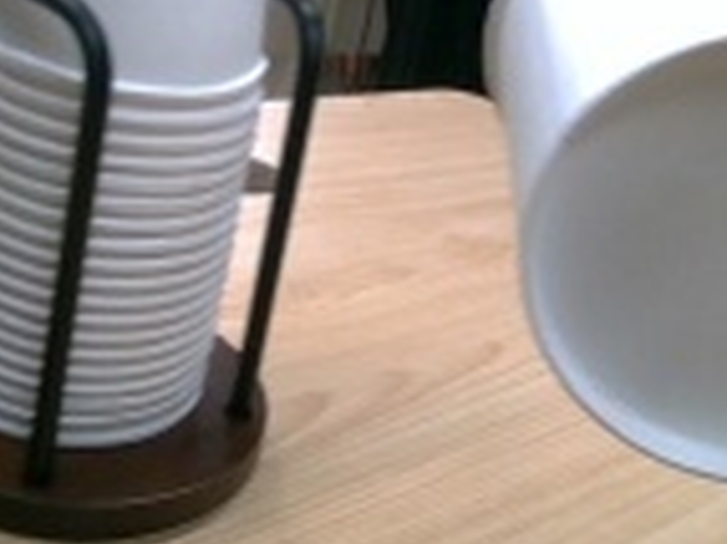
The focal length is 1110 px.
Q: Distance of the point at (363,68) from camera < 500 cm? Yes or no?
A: yes
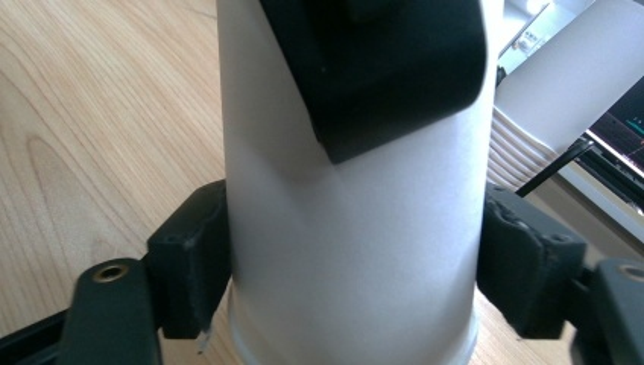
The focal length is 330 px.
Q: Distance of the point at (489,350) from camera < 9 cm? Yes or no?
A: no
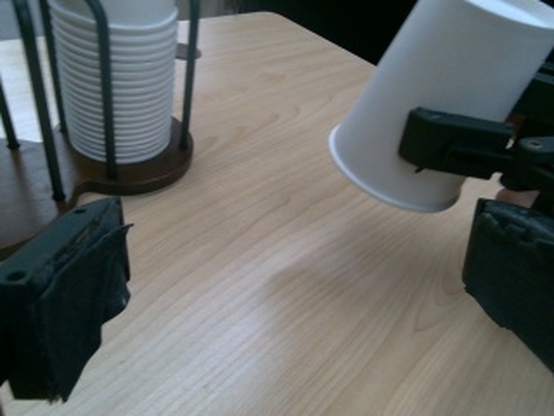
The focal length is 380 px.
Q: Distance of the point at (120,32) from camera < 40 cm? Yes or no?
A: yes
